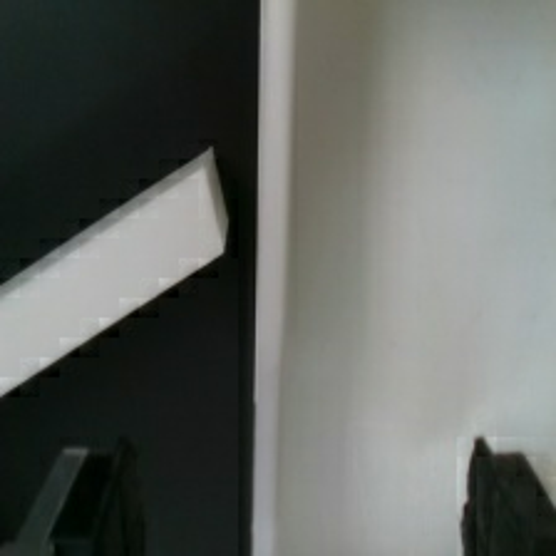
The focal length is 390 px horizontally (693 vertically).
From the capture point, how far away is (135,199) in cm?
17.3

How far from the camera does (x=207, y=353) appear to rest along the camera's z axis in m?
0.194

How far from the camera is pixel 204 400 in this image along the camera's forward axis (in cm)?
19.8

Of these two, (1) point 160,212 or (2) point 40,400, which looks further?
(2) point 40,400

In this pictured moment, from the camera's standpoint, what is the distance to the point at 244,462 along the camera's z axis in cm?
20.3

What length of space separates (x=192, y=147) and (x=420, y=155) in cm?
10.2

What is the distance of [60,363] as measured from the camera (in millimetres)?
190

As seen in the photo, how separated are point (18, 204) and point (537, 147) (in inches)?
9.35

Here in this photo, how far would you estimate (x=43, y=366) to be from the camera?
16.2 centimetres

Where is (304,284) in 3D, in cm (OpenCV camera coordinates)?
(0.9, 0.2, 15.3)

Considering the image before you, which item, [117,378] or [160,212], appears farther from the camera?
[117,378]

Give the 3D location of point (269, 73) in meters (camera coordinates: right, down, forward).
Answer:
(-0.005, -0.045, 0.158)

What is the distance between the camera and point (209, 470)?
0.672ft

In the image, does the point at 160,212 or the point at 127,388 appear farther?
the point at 127,388

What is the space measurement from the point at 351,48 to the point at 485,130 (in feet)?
0.227

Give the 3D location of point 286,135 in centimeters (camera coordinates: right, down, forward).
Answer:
(0.2, -2.9, 14.4)

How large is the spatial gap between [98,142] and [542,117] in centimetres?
20.1

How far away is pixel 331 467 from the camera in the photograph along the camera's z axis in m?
0.166

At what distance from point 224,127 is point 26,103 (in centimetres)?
8.5

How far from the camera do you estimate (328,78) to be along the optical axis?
141 mm

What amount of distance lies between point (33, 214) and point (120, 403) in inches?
2.48
